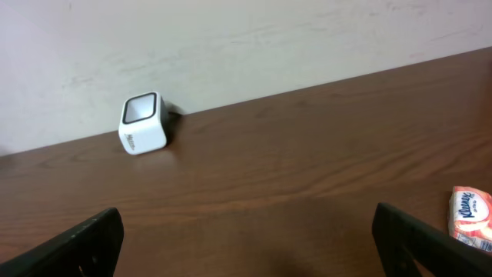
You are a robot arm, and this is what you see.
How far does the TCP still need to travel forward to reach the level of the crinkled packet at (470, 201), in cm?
Looks like 11.2 centimetres.
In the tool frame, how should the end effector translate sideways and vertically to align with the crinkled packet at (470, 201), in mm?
It's 208 millimetres to the right and 76 millimetres down in the gripper's frame.
